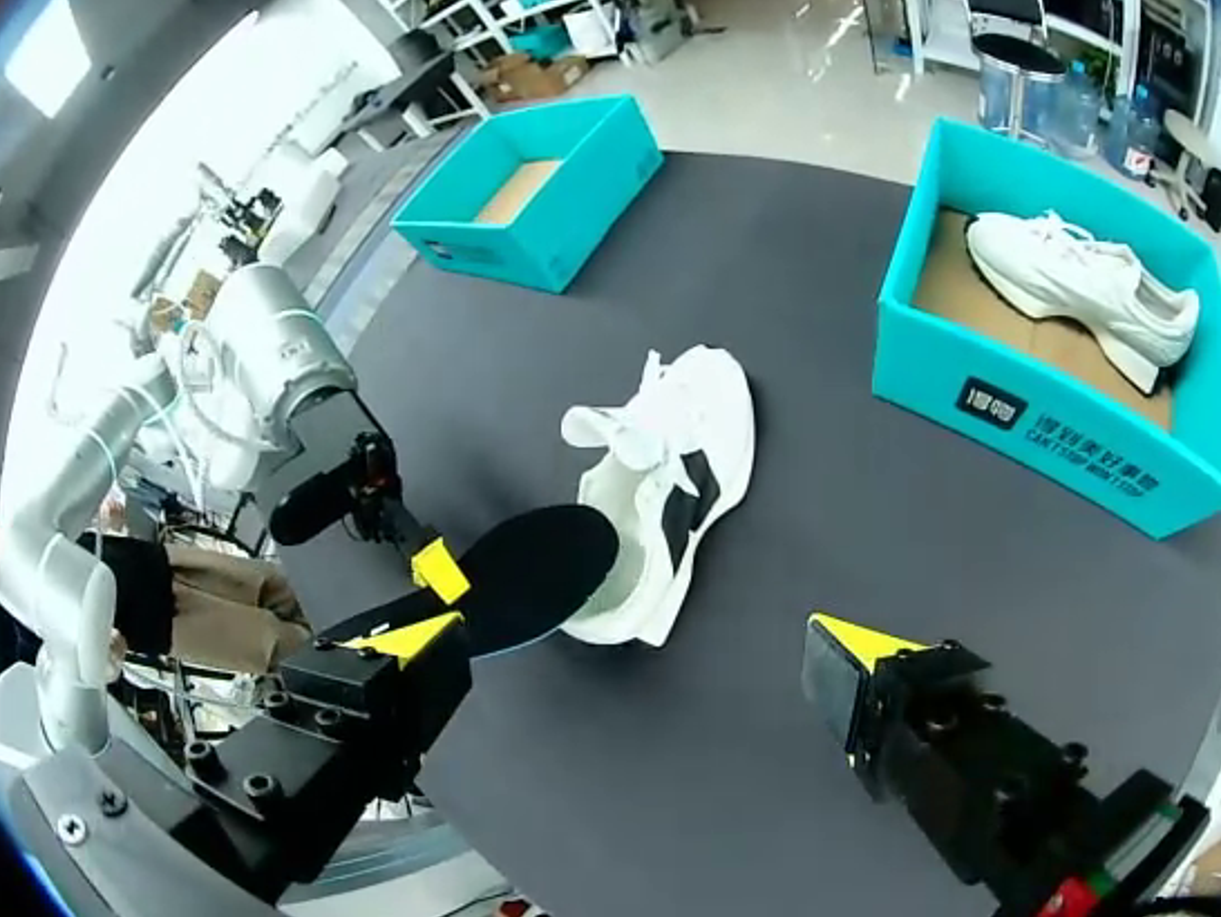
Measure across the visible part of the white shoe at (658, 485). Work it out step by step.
Actual size ≈ 25.6 cm
Opposite edges: (657, 357), (660, 645)
Size in the image = √((660 - 657)² + (645 - 357)²) = 288 px
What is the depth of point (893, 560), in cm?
35.4
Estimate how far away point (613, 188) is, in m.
0.602
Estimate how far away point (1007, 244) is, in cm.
33.3
